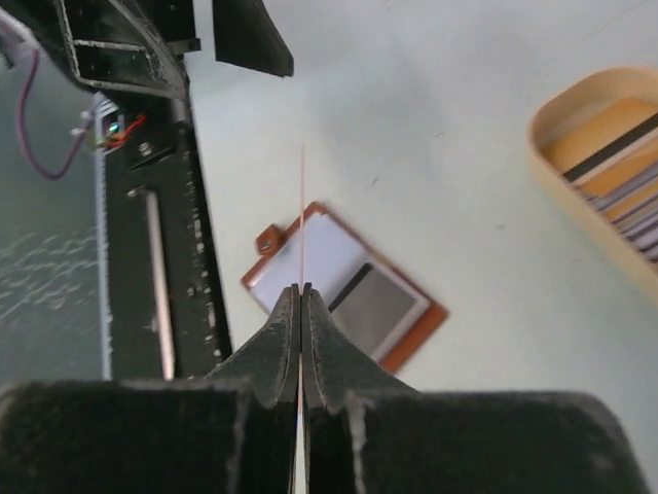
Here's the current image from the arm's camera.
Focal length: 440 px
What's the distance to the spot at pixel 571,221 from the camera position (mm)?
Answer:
341
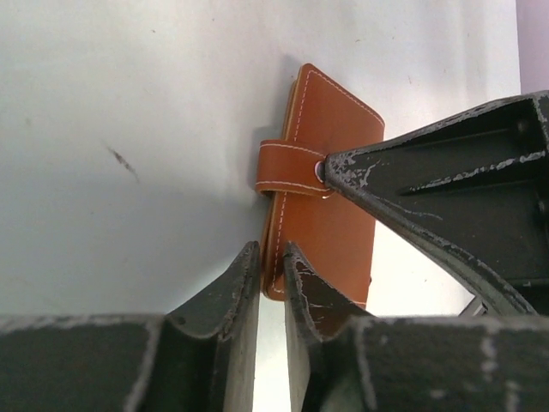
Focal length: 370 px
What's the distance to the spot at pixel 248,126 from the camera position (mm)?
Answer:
160
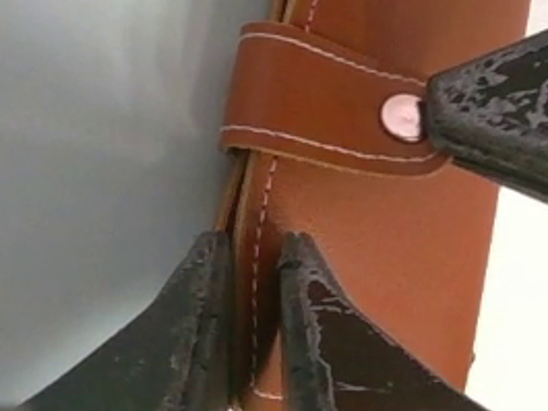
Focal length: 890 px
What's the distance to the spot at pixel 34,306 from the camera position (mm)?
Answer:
135
